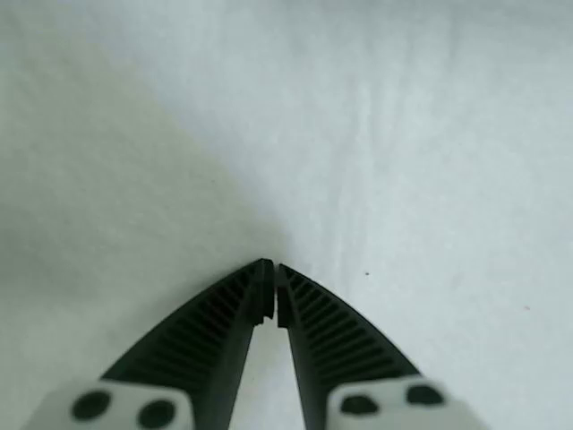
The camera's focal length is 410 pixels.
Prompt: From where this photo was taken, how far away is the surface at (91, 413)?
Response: around 7.0 cm

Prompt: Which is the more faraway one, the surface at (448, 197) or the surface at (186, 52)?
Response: the surface at (448, 197)

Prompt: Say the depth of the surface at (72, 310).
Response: around 12.8 cm

